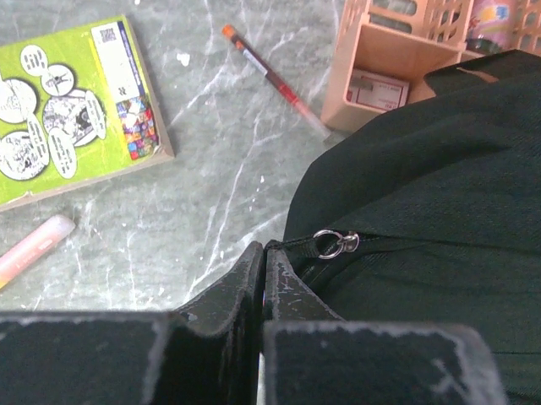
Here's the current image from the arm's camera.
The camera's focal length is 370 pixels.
What's the range from the camera to the small box at (x=377, y=89)?
Options: 14 in | 8 in
-> 14 in
So which is further, the green book at (x=34, y=117) or the spot at (x=65, y=346)?
Options: the spot at (x=65, y=346) | the green book at (x=34, y=117)
-> the green book at (x=34, y=117)
Which has the larger depth value, the spot at (x=226, y=313) or the spot at (x=27, y=180)?
Options: the spot at (x=226, y=313) | the spot at (x=27, y=180)
-> the spot at (x=27, y=180)
From this vantage point, how far off is the white code label at (x=106, y=38)?
Options: 25 in | 97 in | 13 in | 49 in
-> 13 in
